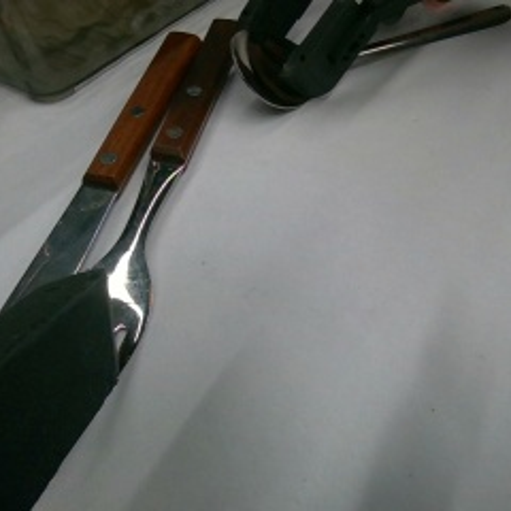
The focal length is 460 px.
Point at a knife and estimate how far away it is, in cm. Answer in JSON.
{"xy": [58, 260], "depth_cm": 14.1}
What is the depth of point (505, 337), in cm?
14.4
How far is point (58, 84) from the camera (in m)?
0.188
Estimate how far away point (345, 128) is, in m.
0.197
